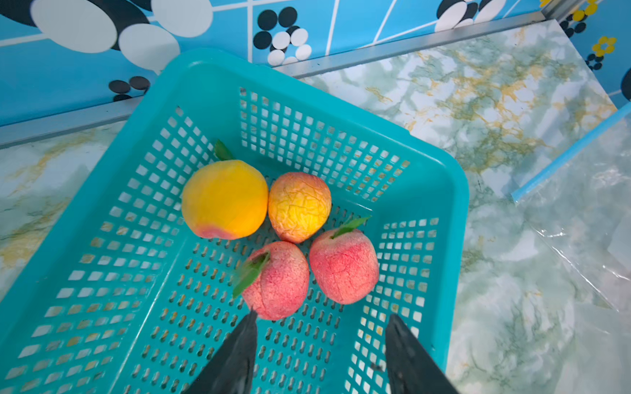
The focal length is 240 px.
1. What's the distance from my viewpoint to the thin green leaf at (249, 273), in metres? No need to be exact.
0.20 metres
2. For this image, determine the depth of pixel (63, 143). Report lengths in metres. No need to be exact.
0.26 metres
3. What's the camera's distance to the pink peach at (276, 281), in metres? No need to be exact.
0.21 metres
4. How far is the teal basket at (199, 65) from me, looking through this camera, in metres? No need to be exact.
0.20 metres
